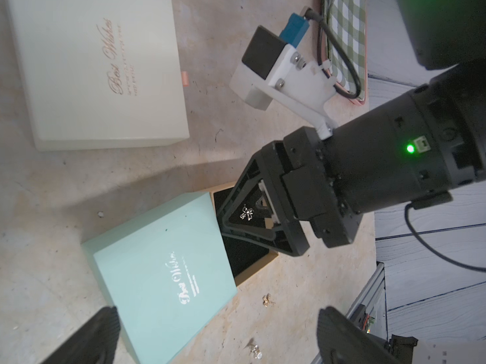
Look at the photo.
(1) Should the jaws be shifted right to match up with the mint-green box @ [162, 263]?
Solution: No
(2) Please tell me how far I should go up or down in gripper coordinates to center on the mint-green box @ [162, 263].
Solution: Down by 22 mm
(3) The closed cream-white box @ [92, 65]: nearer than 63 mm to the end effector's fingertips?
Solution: No
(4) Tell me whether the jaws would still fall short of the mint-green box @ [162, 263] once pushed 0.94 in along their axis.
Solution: Yes
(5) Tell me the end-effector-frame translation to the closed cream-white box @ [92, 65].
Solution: Left by 67 mm; up by 90 mm; forward by 79 mm
